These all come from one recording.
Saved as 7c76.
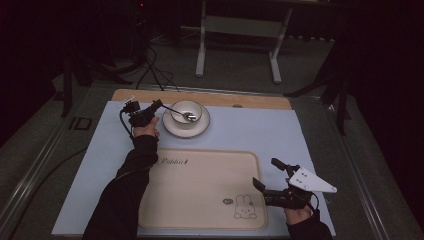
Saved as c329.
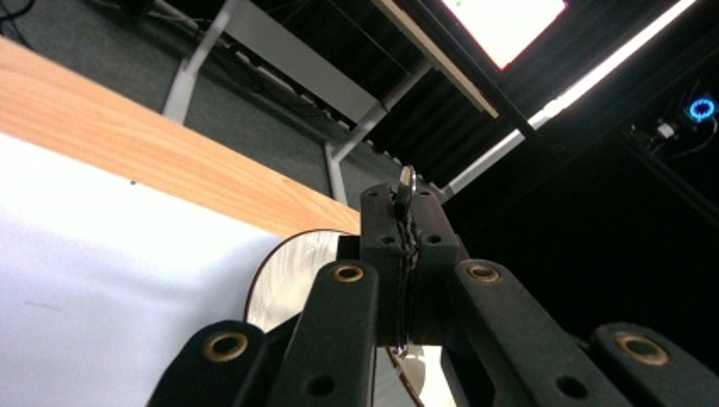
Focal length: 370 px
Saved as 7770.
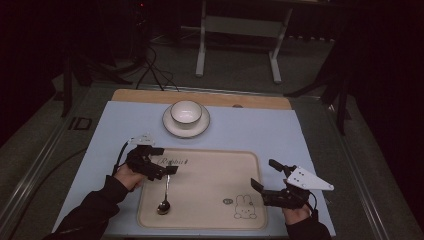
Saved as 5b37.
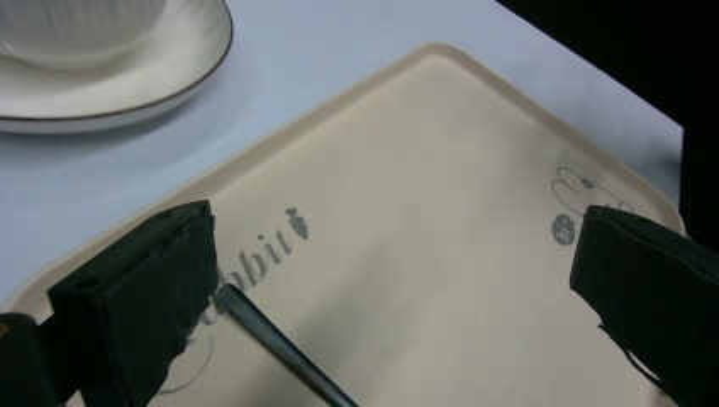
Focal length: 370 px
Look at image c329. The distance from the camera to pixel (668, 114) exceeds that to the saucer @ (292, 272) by 1015 millimeters.
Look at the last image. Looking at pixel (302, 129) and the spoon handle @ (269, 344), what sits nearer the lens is the spoon handle @ (269, 344).
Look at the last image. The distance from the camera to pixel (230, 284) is 163 millimeters.
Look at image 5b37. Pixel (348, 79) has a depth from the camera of 291 millimeters.
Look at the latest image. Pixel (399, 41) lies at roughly 350 millimeters from the camera.
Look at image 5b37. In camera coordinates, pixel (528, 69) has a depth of 405 millimeters.
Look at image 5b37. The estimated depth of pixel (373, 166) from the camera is 239 millimeters.
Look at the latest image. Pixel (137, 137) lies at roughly 198 millimeters from the camera.
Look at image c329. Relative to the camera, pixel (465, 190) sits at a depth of 1529 millimeters.
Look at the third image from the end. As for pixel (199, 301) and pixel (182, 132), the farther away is pixel (182, 132).
